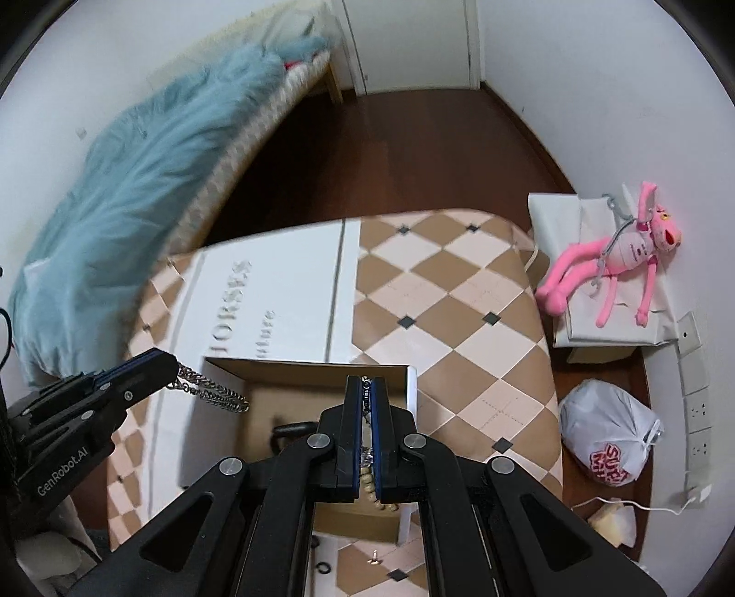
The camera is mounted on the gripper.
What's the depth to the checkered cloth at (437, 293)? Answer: 28.0 centimeters
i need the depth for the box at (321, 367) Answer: 19.6 centimeters
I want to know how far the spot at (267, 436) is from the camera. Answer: 24.1 centimeters
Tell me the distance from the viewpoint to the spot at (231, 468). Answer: 6.2 centimeters
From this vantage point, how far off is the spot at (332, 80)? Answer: 146.3 centimeters
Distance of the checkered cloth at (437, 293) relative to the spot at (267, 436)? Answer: 21.9 centimeters
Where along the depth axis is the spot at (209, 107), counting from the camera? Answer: 52.7 centimeters
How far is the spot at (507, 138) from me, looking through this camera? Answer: 111.9 centimeters
